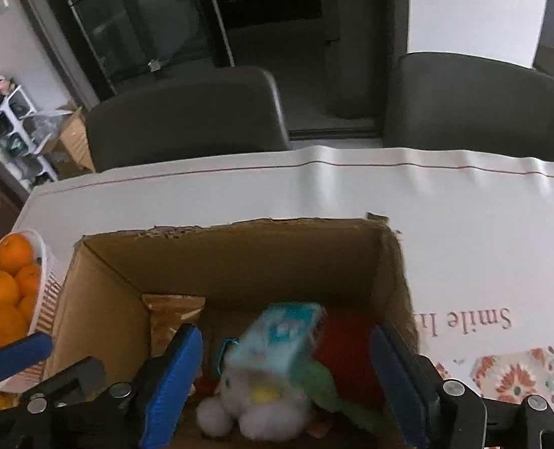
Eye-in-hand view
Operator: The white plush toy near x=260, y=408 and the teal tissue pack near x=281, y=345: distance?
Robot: 0.052 meters
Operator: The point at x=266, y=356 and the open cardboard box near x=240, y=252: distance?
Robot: 0.077 meters
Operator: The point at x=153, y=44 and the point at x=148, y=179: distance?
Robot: 1.088 meters
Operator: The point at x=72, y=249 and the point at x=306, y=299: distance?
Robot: 0.394 meters
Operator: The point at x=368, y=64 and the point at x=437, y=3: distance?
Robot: 0.524 meters
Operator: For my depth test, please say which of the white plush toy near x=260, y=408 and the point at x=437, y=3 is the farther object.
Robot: the point at x=437, y=3
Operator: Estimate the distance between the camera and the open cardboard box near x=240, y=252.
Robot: 0.211 meters
